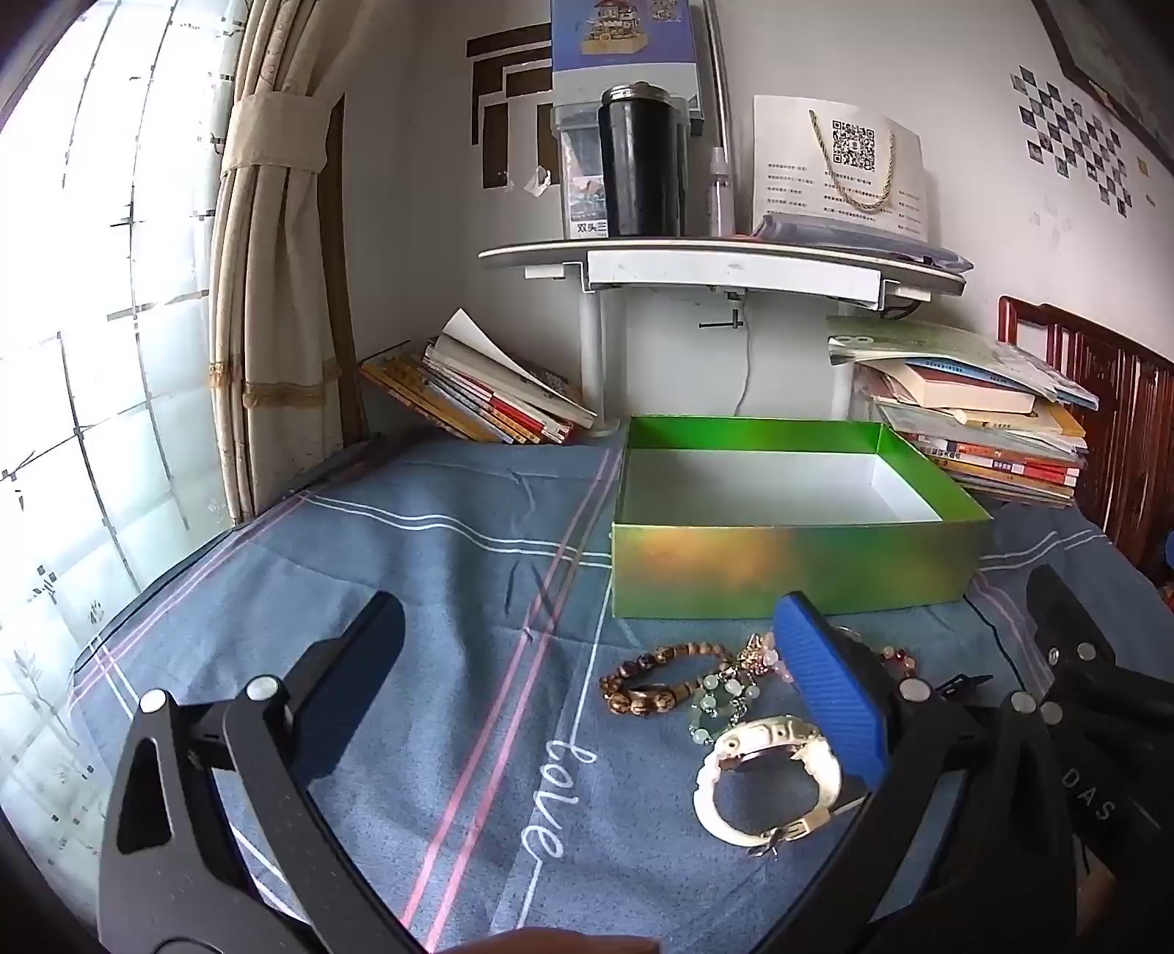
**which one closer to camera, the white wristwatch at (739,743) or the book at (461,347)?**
I'd say the white wristwatch.

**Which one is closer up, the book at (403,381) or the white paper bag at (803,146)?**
It looks like the white paper bag is nearer.

